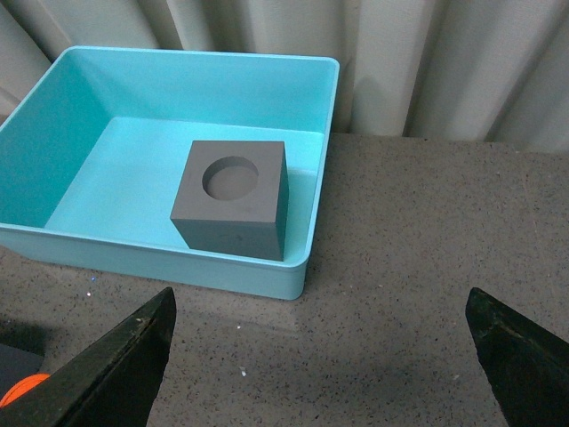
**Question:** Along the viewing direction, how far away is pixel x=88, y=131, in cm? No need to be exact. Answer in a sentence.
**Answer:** Seen from the camera, pixel x=88, y=131 lies at a depth of 44 centimeters.

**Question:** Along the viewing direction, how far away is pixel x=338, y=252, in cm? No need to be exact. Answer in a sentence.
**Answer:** Seen from the camera, pixel x=338, y=252 lies at a depth of 36 centimeters.

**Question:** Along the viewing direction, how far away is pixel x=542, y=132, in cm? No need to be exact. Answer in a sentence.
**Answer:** Seen from the camera, pixel x=542, y=132 lies at a depth of 44 centimeters.

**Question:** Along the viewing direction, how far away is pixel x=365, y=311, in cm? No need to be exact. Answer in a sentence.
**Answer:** Seen from the camera, pixel x=365, y=311 lies at a depth of 32 centimeters.

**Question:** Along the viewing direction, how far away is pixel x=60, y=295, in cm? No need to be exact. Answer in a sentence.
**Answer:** Seen from the camera, pixel x=60, y=295 lies at a depth of 35 centimeters.

